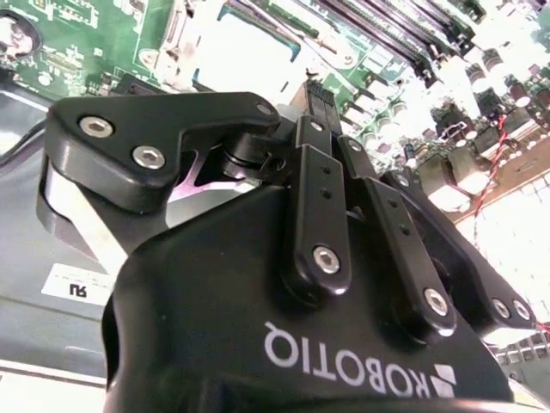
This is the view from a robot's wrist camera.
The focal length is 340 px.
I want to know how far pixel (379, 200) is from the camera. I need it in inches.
Depth: 3.5 inches.
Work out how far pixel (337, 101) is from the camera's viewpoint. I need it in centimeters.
It's 20.0 centimeters away.
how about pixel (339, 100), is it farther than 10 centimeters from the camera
Yes
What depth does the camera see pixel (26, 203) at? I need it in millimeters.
181 millimeters, roughly.
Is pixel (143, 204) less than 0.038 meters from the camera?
No
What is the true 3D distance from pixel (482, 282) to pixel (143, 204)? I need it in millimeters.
About 84 millimeters.
